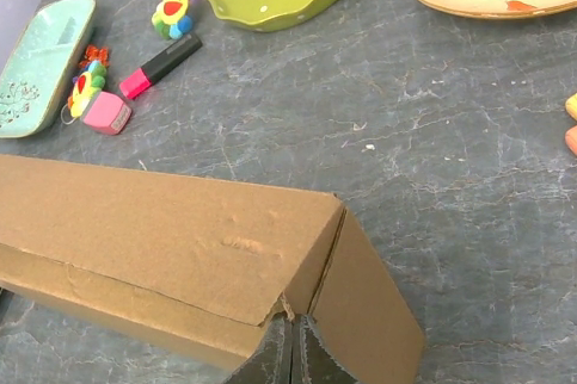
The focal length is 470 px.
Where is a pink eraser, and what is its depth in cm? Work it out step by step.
Position in the image: (106, 112)
Edges: (95, 130), (118, 97)
Size in the image = √((118 - 95)² + (130 - 97)²) = 40 px
Real size ≈ 4.5 cm
Depth = focal length × real size / size in the image = 470 × 4.5 / 40 = 52.9 cm
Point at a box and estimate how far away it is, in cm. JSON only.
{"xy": [184, 264], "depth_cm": 15.9}
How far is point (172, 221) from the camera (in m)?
0.177
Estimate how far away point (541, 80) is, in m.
0.342
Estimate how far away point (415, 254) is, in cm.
33.6
